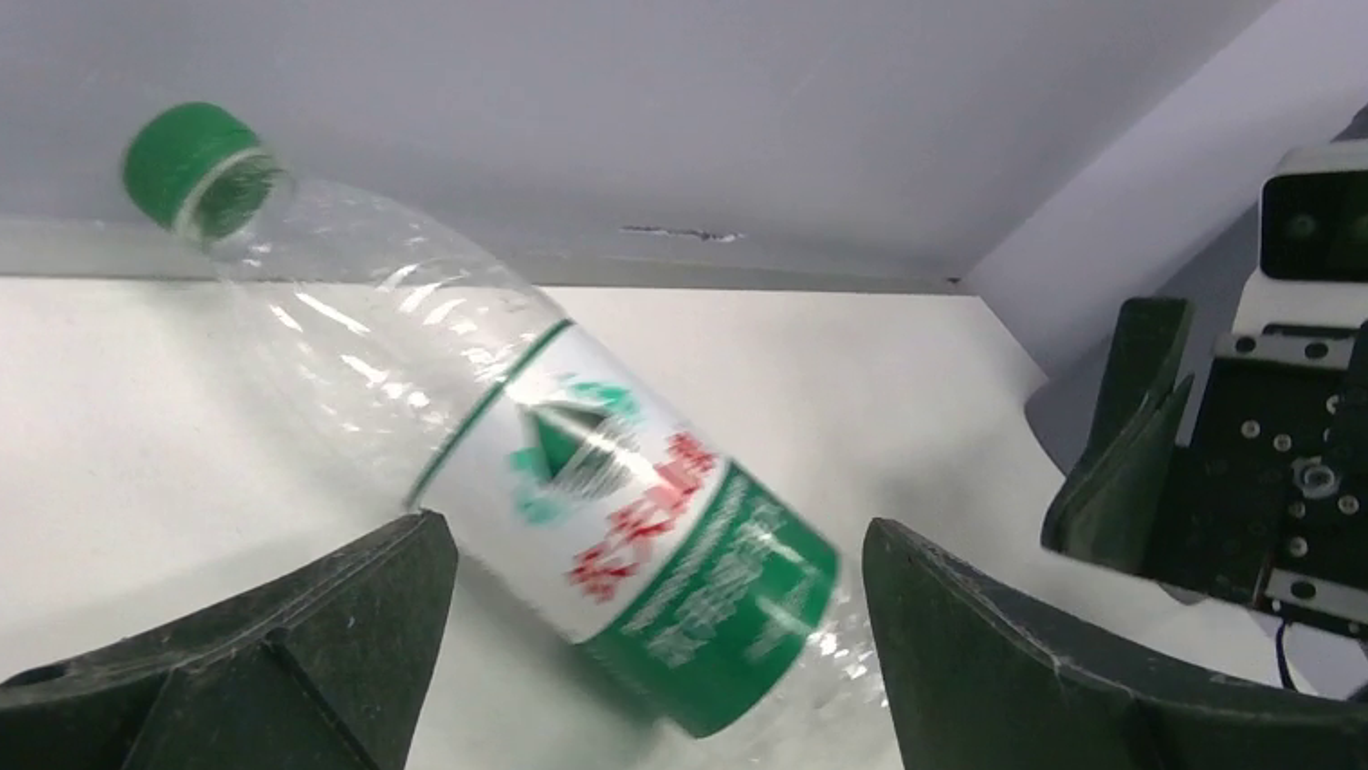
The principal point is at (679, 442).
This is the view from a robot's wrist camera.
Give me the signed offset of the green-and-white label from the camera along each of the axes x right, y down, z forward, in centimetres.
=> [-1.3, 2.0, 18.0]
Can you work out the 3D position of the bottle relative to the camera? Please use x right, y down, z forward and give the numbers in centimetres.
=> [-4.5, -0.6, 18.1]
